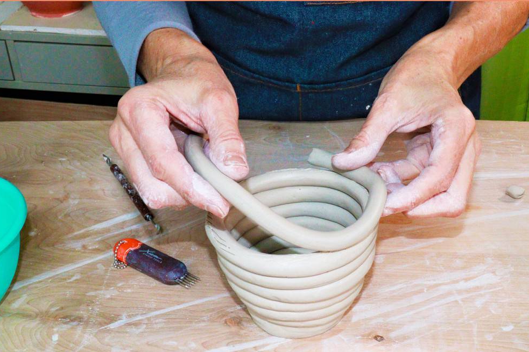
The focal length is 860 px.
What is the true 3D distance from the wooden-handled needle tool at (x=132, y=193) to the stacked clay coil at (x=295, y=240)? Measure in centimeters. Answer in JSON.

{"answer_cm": 24.9}

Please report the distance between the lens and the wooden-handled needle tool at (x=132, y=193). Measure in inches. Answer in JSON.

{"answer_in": 31.8}

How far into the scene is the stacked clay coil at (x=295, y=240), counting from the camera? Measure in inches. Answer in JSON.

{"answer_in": 23.9}

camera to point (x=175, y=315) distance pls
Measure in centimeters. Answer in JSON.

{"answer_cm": 69.9}

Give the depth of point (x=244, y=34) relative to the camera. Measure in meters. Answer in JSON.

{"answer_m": 0.862}

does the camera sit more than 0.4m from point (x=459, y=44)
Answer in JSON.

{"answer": true}

